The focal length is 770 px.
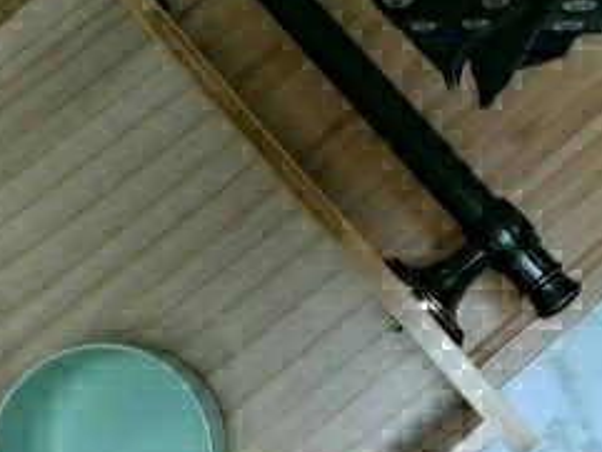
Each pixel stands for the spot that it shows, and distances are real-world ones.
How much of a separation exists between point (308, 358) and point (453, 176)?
129 mm

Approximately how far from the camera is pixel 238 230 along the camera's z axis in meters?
0.43

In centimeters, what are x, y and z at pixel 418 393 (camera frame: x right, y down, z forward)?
(6.2, 8.9, 40.9)

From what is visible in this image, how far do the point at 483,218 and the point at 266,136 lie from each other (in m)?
0.11

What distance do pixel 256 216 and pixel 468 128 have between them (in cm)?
12.9

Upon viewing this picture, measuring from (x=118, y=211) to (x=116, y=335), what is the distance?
0.227 ft

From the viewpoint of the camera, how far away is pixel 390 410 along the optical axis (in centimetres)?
40.9

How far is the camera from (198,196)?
430mm

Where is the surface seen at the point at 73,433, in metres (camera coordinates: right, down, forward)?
(-0.122, 0.112, 0.421)

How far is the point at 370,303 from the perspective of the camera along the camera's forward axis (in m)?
0.42

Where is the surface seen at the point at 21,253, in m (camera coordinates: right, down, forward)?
(-0.157, 0.015, 0.439)

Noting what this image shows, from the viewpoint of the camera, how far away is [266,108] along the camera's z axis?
1.461ft

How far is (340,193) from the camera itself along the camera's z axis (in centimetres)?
43.6

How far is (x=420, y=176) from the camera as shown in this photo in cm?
36.3

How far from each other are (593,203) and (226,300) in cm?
20.9

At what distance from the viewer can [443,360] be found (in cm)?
32.0

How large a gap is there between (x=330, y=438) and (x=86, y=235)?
0.17 meters

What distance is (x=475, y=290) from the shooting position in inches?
16.64
